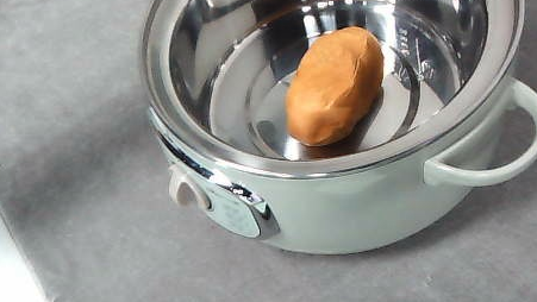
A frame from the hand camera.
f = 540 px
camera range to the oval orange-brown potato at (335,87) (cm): 35.6
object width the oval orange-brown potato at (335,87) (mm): 57
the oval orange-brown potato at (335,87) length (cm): 9.0
